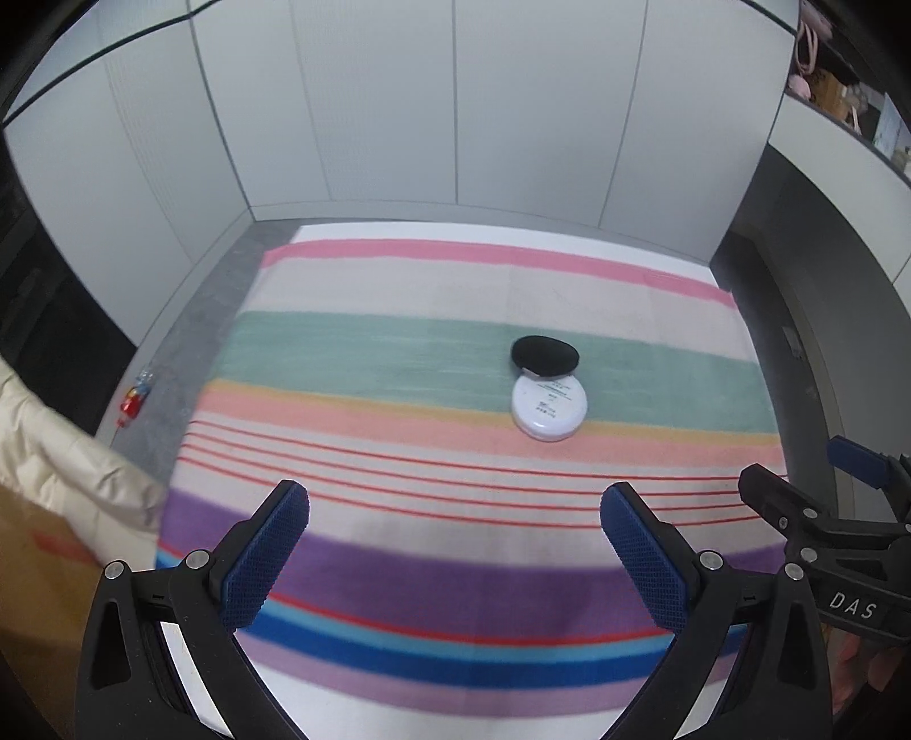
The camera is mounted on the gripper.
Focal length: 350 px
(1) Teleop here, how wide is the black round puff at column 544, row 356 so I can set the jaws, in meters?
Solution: 0.052
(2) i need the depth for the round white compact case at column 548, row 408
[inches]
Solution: 9.5
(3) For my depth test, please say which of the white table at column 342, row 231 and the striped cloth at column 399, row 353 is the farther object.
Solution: white table
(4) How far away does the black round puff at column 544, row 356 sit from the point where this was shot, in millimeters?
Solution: 260
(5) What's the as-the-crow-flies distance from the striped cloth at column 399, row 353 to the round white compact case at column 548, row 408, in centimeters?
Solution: 12.9
